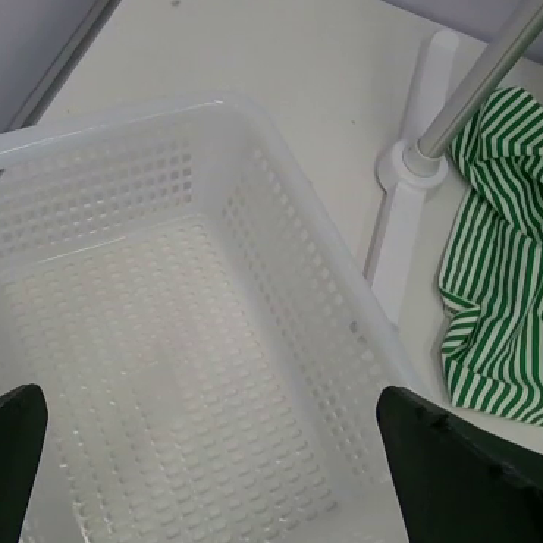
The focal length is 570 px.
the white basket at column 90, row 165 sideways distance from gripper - left by 9.5 cm
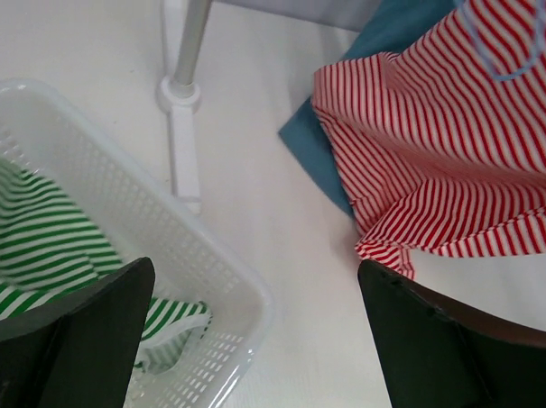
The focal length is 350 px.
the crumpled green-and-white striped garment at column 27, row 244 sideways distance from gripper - left by 20.7 cm
